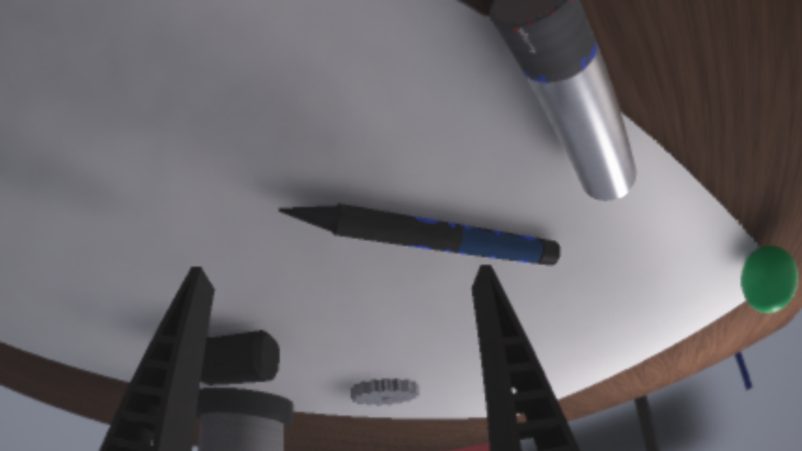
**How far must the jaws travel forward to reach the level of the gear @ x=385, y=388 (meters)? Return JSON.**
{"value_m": 0.017}

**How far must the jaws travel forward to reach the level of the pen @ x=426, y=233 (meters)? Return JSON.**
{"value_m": 0.015}

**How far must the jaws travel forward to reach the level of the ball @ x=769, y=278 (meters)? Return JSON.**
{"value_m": 0.006}

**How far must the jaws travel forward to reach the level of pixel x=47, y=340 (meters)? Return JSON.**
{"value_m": 0.015}

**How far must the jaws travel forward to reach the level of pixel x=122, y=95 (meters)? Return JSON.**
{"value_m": 0.019}

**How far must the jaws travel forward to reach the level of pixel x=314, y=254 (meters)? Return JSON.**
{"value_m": 0.022}

